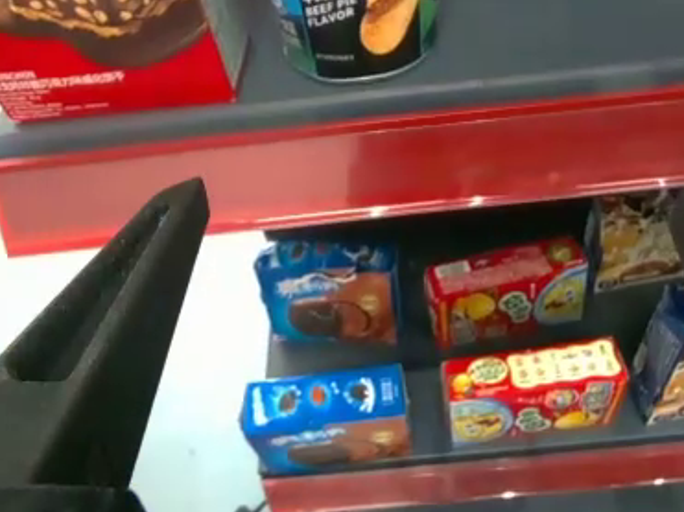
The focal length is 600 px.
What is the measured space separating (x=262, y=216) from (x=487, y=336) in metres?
0.405

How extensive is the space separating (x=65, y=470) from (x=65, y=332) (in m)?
0.022

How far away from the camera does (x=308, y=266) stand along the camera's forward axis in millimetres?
585

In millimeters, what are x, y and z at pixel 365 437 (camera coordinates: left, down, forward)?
(-22, 152, 510)

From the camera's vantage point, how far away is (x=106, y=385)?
8.8 centimetres

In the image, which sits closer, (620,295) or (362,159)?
(362,159)

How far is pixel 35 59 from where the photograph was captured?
235 mm

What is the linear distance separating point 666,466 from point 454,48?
1.527 feet

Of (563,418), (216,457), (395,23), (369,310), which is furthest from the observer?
(216,457)

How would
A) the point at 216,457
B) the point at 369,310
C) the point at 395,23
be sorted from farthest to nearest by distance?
the point at 216,457 → the point at 369,310 → the point at 395,23

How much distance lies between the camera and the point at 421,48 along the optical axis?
0.243 meters

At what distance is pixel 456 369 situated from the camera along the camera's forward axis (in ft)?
1.648

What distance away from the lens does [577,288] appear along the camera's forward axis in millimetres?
569

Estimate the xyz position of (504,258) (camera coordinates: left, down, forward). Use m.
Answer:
(-0.157, 0.003, 0.570)

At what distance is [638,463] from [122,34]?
20.92 inches

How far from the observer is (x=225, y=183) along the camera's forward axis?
248 millimetres

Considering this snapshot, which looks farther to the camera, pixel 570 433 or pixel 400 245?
pixel 400 245

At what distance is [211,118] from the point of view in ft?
0.797

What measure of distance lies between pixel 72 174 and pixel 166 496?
1045mm

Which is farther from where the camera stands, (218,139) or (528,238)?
(528,238)

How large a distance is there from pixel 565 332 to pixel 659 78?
419 mm

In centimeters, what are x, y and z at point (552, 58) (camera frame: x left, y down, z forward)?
(-8.5, -8.0, 23.5)

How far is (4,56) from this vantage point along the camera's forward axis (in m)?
0.234
